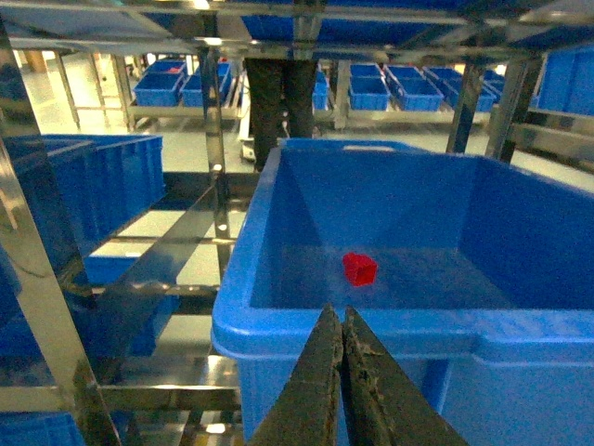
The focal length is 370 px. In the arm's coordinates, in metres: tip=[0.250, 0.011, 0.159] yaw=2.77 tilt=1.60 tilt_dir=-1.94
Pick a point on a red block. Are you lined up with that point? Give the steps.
Red block: pixel (359, 268)
Spot straight below the gripper: below the image
Gap right in the image ≈ 0.066 m
Gap up in the image ≈ 0.353 m
Image right, in the arm's axes = (cos(yaw), sin(yaw)) = (cos(2.77), sin(2.77)) = (-0.932, 0.363)
Image up, in the arm's axes = (-sin(yaw), cos(yaw)) = (-0.363, -0.932)
Move = gap right × image right + gap up × image up = 0.066 × (-0.932, 0.363) + 0.353 × (-0.363, -0.932) = (-0.190, -0.305) m
Goal = tip + move = (0.250, 0.011) + (-0.190, -0.305) = (0.060, -0.294) m
Distance to move = √((-0.190)² + (-0.305)²) = 0.359 m
Lined up (within 0.02 m)? 0.359 ≥ 0.02, so no
